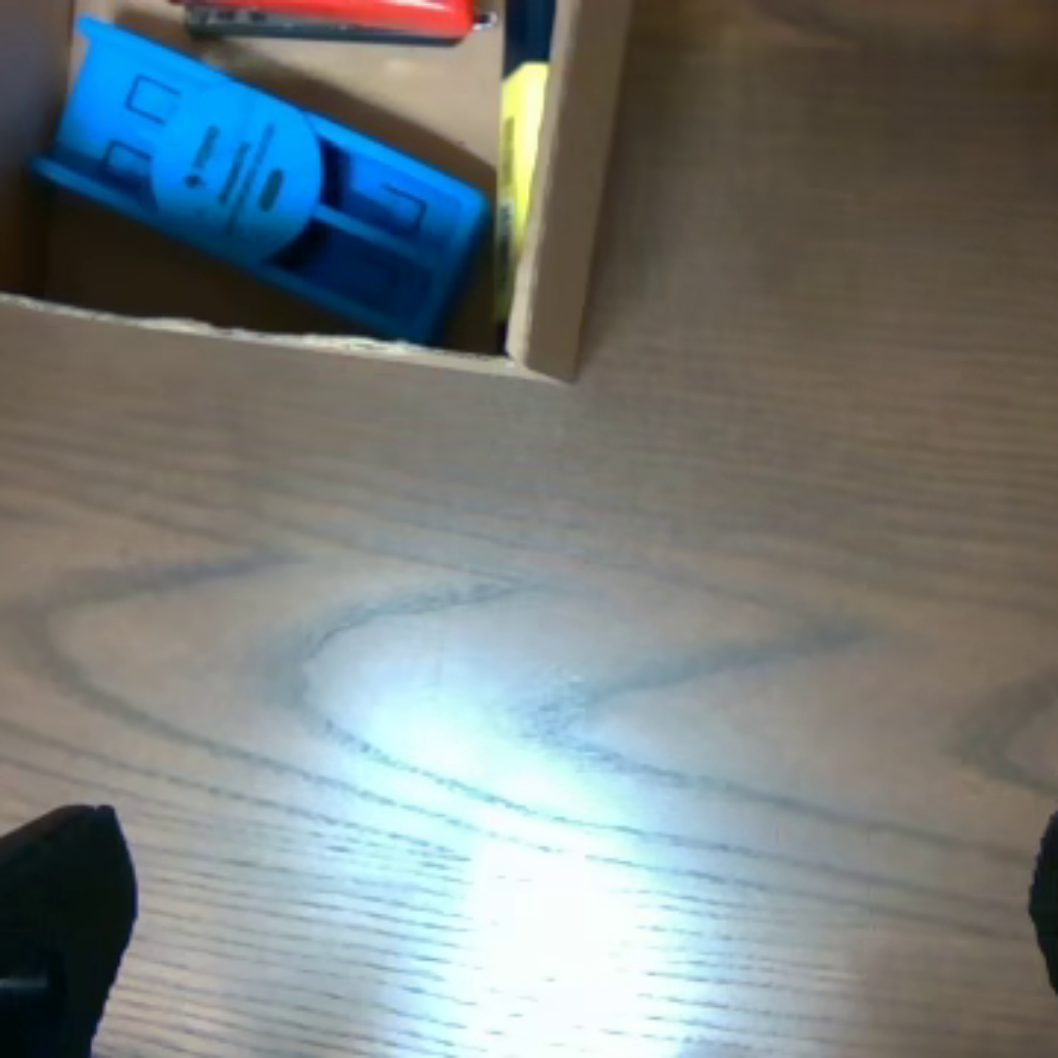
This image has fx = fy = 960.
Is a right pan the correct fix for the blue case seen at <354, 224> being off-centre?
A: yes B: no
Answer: B
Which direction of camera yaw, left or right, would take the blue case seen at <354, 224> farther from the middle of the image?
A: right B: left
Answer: A
